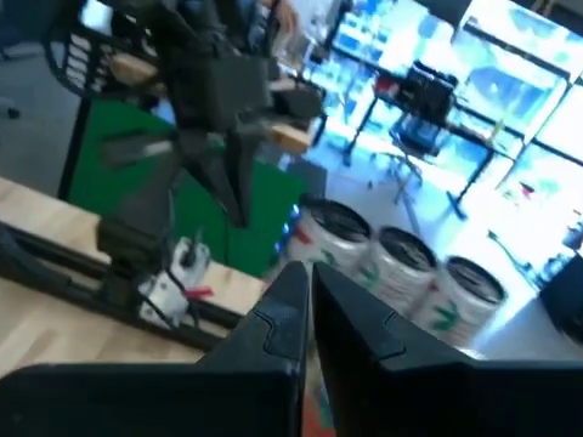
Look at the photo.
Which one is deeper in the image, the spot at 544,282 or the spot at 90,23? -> The spot at 544,282
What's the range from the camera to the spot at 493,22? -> Roughly 3.74m
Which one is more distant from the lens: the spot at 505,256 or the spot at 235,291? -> The spot at 505,256
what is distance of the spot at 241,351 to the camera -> Roughly 0.06m
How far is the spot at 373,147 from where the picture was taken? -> Roughly 4.04m
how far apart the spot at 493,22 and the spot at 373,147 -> Roughly 1.60m
